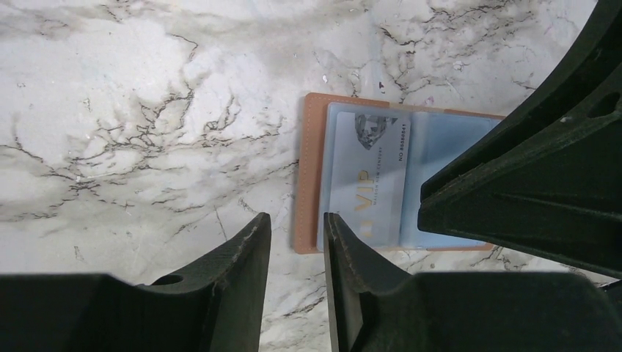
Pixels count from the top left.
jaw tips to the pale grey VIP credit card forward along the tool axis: 6.4 cm
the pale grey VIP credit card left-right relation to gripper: right
